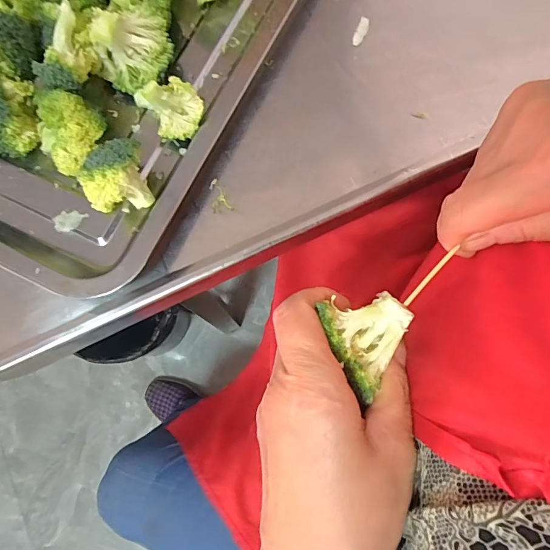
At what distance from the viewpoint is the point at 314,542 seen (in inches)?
6.09

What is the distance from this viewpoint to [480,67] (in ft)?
0.89

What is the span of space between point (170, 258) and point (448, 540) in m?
0.19

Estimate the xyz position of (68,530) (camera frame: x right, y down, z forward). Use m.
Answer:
(-0.438, 0.544, 0.882)

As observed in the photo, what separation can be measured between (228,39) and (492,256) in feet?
0.71

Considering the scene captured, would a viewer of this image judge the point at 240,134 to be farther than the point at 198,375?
No

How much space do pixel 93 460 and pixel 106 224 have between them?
853mm

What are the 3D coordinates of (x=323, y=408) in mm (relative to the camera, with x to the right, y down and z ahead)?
(18, 51, 159)

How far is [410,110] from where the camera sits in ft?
0.87

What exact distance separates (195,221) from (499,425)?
18.9 centimetres

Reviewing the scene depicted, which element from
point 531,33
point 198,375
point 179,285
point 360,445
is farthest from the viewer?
point 198,375

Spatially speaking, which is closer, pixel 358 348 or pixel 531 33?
pixel 358 348

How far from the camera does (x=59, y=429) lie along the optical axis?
92.3cm

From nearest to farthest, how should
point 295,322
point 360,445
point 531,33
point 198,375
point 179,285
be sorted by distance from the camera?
point 360,445
point 295,322
point 179,285
point 531,33
point 198,375

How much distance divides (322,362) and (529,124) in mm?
125

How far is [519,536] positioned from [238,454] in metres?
0.35

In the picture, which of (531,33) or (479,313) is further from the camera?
(531,33)

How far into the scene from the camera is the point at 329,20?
0.28m

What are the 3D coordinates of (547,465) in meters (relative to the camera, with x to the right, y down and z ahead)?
(0.082, 0.057, 0.125)

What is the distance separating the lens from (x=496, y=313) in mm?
176

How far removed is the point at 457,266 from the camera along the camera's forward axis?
216 mm

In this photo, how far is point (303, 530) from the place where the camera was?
0.16m

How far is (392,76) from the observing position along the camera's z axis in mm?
269
